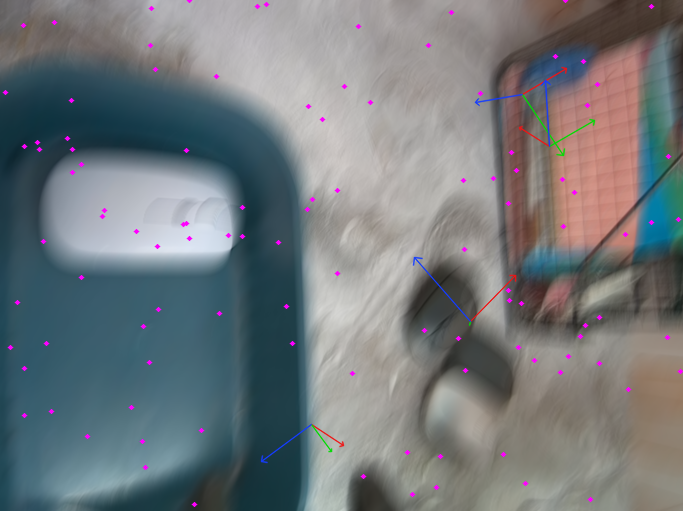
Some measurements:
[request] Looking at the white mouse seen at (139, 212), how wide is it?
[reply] It's about 56 mm across.
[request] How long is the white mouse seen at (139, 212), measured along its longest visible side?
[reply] It's about 108 mm long.
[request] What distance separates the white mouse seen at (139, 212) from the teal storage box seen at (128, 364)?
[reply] My estimate is 87 mm.
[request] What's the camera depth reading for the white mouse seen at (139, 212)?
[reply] Its depth is about 224 mm.
